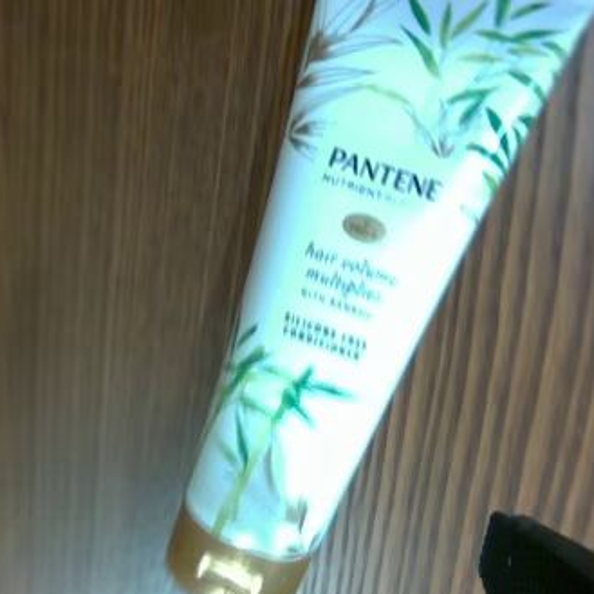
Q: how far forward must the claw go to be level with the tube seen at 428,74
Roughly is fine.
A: The approach depth from the fingertips to the tube seen at 428,74 is about 11 cm.
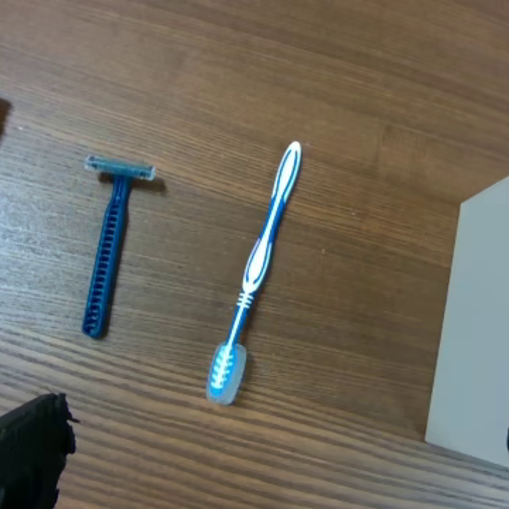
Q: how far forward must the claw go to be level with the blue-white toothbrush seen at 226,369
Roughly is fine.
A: The approach depth from the fingertips to the blue-white toothbrush seen at 226,369 is about 15 cm.
